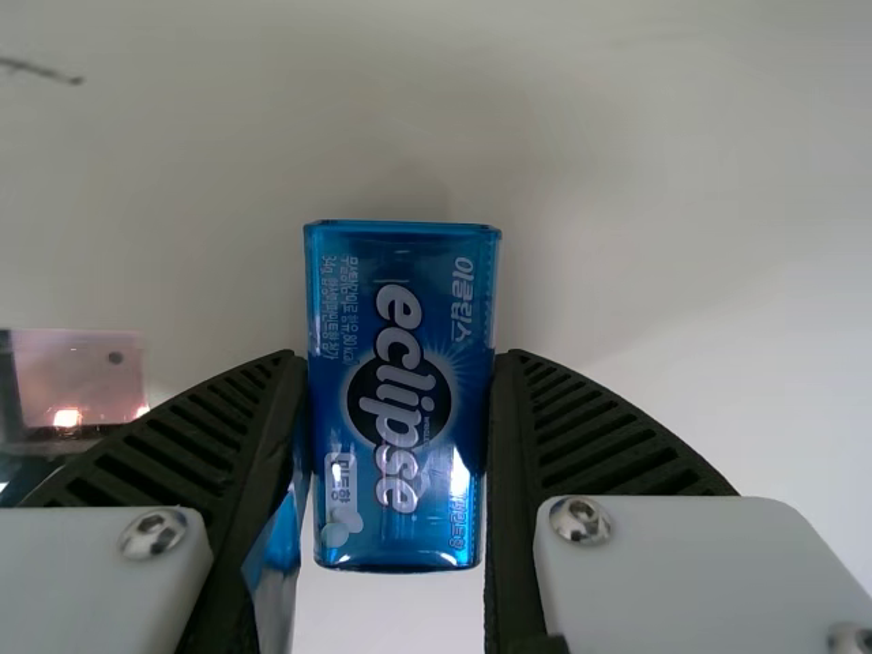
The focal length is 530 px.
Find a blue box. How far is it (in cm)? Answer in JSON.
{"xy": [401, 292], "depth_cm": 10.4}
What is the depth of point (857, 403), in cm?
15.0
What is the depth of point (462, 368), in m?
0.11
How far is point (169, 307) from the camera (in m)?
0.12
